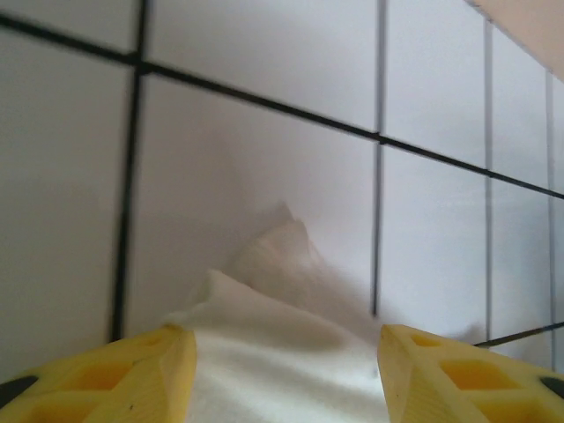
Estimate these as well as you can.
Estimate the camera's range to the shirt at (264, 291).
4.5 in
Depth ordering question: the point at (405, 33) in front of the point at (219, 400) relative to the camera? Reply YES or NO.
NO
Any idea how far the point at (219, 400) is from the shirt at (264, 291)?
1.4 in
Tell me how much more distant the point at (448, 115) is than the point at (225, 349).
3.1 in
